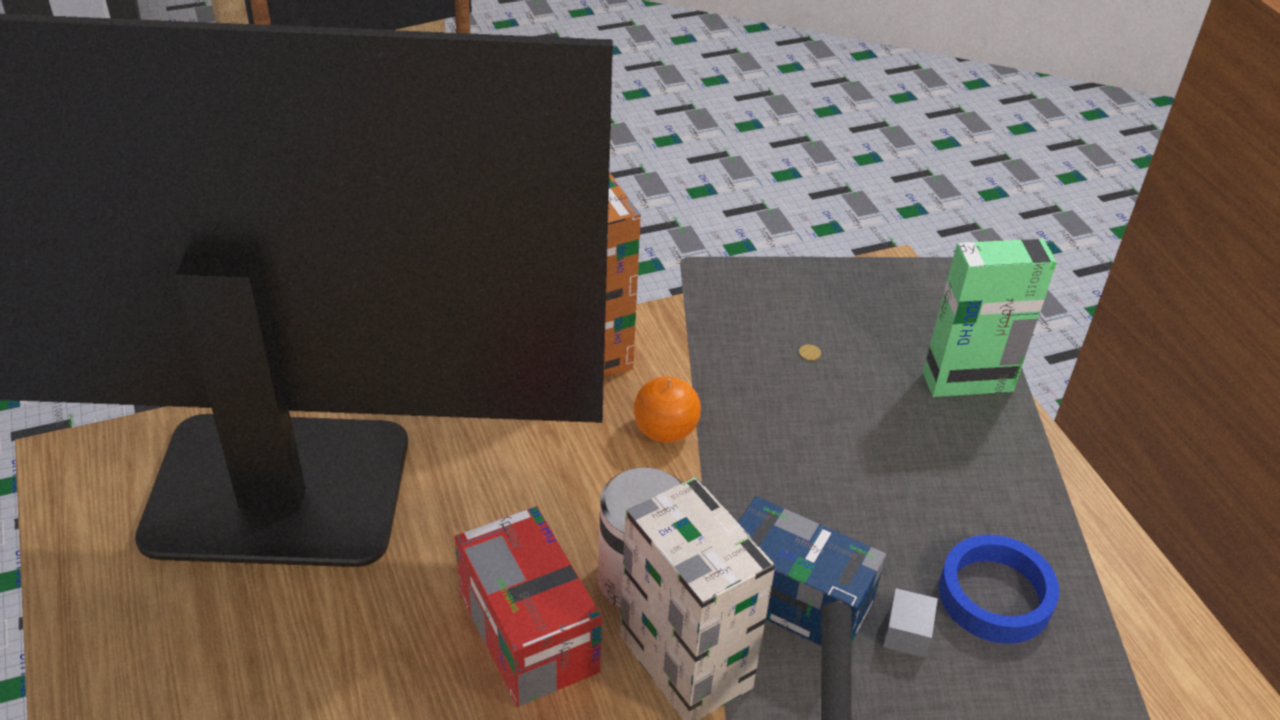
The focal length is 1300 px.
Looking through the camera, the box @ (693,598) is about 36.5 inches away.
Out of pixel (460,217) and pixel (262,460), closest to the camera is pixel (460,217).
The range from the camera to pixel (187,424) is 48.4 inches.
